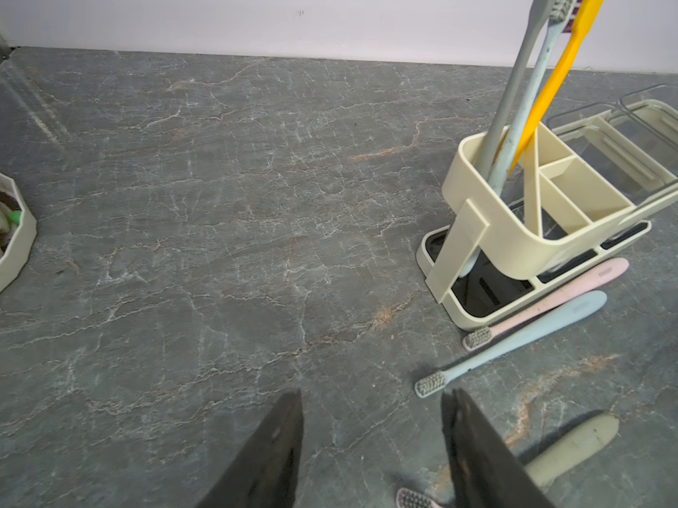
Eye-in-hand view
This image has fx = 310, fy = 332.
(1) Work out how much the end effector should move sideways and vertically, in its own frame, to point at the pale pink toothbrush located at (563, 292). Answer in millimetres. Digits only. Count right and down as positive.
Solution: [164, 71]
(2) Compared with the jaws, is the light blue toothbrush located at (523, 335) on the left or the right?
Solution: right
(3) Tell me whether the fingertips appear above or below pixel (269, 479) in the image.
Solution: above
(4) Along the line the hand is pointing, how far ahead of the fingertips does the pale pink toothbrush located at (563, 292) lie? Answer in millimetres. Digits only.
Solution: 150
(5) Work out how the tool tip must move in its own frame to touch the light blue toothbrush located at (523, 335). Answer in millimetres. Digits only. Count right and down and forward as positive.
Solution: [121, 86, 119]
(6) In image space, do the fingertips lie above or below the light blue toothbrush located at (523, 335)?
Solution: below
